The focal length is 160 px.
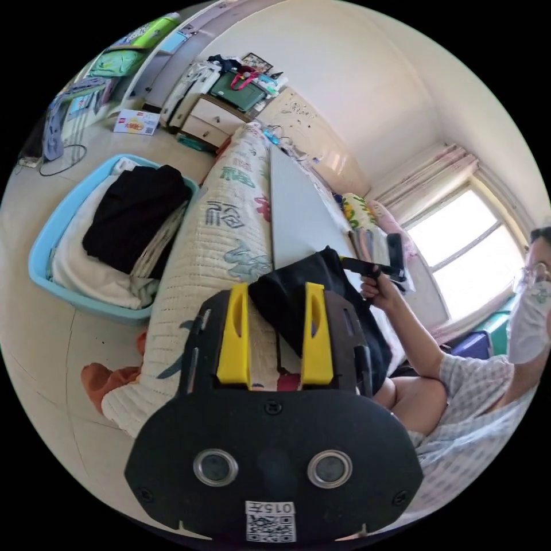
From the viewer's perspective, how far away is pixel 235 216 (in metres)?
0.232

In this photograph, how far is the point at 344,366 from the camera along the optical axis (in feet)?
0.207

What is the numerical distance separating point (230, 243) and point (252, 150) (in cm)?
60.3

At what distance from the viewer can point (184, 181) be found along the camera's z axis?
1.391 ft

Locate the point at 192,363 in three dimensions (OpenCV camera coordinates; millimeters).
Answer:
(-41, 39, 64)

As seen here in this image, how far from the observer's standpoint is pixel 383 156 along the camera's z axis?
60.56 inches

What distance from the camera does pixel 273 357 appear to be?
141mm

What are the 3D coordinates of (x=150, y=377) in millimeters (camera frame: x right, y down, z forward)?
(-105, 80, 92)

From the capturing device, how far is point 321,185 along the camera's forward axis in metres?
1.503

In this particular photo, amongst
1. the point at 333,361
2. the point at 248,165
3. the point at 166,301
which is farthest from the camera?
the point at 248,165

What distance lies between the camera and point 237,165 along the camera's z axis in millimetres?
364

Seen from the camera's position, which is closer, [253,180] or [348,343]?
[348,343]

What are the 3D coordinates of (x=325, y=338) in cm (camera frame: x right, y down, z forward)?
(2.4, 2.9, 7.6)

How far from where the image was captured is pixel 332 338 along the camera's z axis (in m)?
0.076

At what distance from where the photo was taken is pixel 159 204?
31.6 cm

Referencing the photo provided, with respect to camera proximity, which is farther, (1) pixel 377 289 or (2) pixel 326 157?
(2) pixel 326 157

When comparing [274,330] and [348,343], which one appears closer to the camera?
[348,343]

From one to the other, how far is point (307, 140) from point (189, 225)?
6.501ft

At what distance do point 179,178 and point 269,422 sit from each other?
0.591 metres

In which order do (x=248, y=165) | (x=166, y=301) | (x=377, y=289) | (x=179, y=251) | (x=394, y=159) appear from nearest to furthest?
(x=166, y=301), (x=179, y=251), (x=377, y=289), (x=248, y=165), (x=394, y=159)

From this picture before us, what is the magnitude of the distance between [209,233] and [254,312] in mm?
118

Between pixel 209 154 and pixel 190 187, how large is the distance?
1.054m
